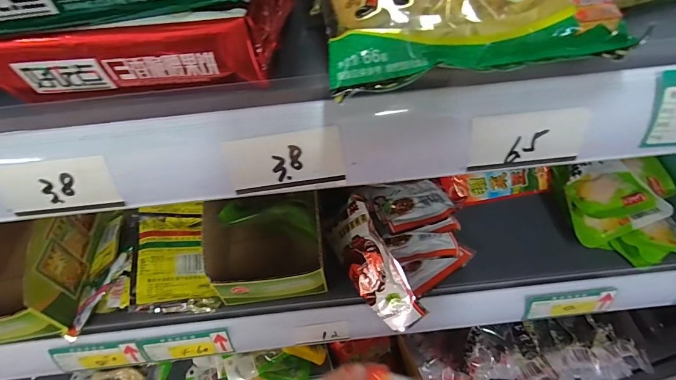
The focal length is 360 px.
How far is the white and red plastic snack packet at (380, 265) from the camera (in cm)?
35.8
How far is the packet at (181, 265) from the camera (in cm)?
37.1
